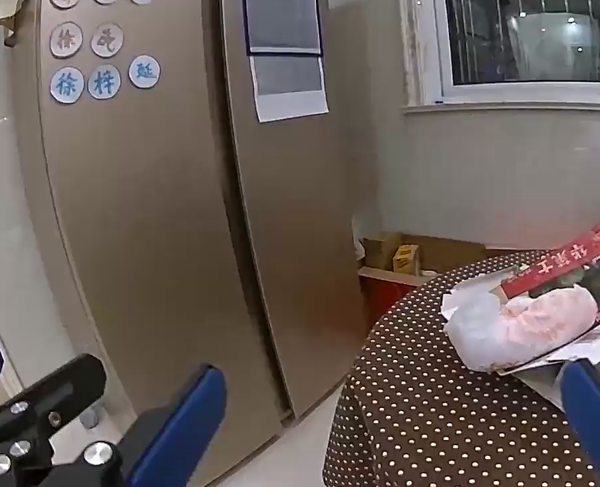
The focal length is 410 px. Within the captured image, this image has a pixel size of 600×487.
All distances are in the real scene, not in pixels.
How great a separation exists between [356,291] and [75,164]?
103.0cm

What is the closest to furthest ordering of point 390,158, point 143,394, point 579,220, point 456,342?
point 456,342
point 143,394
point 579,220
point 390,158

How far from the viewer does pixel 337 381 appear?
140.4cm

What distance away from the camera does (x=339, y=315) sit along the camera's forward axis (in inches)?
54.44

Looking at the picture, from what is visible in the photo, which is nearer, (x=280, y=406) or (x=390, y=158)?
(x=280, y=406)

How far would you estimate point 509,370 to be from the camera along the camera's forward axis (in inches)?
11.37

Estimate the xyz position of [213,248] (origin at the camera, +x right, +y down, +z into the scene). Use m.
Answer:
(-0.215, 0.011, 1.004)

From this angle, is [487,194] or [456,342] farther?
[487,194]

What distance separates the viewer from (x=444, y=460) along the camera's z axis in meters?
0.252

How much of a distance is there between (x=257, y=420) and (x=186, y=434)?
1165 millimetres

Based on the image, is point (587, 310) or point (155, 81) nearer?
point (587, 310)

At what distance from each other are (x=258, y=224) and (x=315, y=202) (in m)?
0.230

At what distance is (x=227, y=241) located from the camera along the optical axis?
1.030 meters

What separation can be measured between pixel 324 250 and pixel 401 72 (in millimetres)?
776

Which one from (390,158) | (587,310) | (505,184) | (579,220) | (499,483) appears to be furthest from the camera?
(390,158)

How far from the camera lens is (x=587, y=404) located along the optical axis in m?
0.083

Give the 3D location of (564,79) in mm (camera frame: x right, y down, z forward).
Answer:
(918, -612, 1164)

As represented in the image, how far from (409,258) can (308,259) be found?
0.456m

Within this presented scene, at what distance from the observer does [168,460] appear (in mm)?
81

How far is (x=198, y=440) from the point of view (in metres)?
0.094

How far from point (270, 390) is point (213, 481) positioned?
1.100ft

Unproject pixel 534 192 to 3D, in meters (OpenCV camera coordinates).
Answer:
(0.799, -0.184, 1.240)

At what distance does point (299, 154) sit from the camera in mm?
1165
